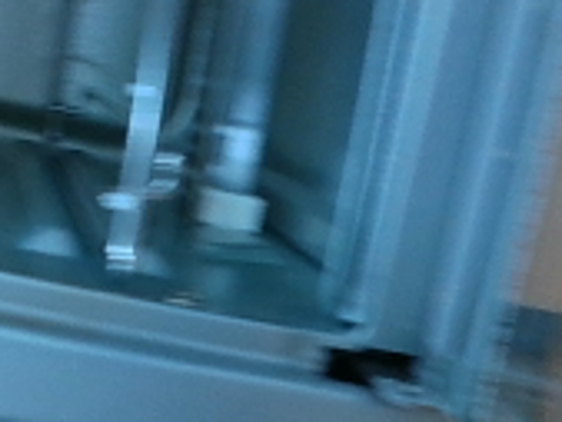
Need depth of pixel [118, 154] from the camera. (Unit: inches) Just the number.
15.6
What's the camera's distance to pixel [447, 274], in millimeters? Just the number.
192
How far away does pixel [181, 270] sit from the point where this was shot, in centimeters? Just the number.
21.9
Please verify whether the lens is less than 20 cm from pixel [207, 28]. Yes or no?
No
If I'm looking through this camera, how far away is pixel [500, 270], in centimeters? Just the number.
18.3
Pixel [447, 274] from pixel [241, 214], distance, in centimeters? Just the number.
11.1
